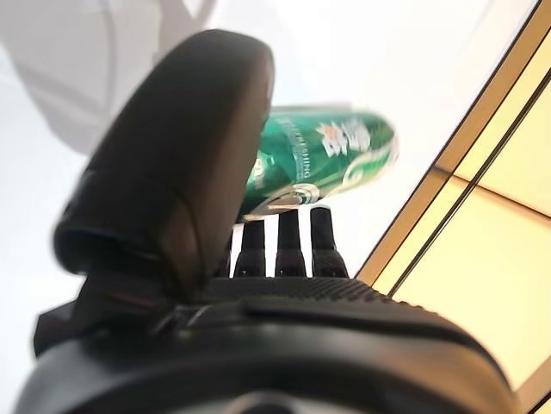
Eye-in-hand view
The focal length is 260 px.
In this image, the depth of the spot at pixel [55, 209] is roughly 13.7 centimetres.
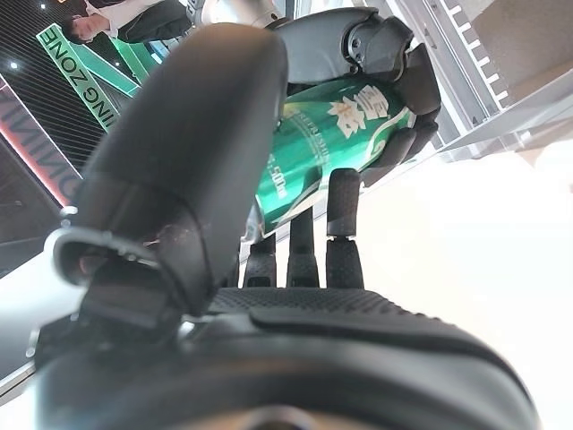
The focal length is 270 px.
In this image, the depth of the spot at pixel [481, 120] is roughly 36.8 centimetres.
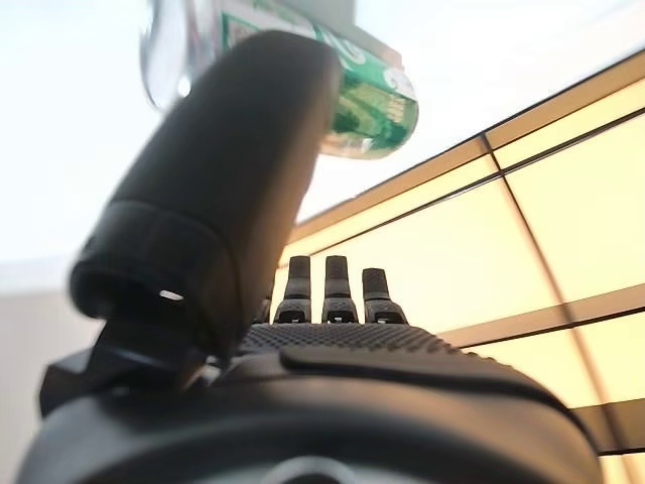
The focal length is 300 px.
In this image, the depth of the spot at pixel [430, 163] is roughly 47.2 centimetres.
